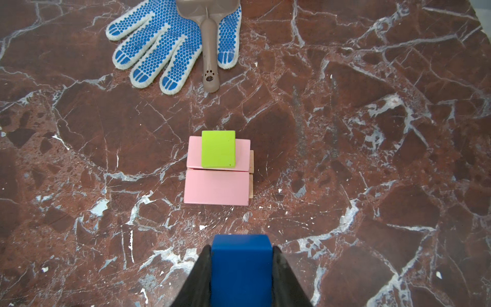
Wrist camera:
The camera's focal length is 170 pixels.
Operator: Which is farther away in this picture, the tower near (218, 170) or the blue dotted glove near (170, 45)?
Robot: I'd go with the blue dotted glove.
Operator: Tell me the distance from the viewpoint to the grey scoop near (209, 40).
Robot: Somewhere near 22.5cm.
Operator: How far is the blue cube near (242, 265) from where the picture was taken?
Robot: Maybe 8.4cm.
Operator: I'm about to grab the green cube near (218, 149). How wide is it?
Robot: About 2.9cm.
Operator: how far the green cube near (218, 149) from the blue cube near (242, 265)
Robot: About 9.0cm, straight-line.
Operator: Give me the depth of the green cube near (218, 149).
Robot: Around 15.3cm.
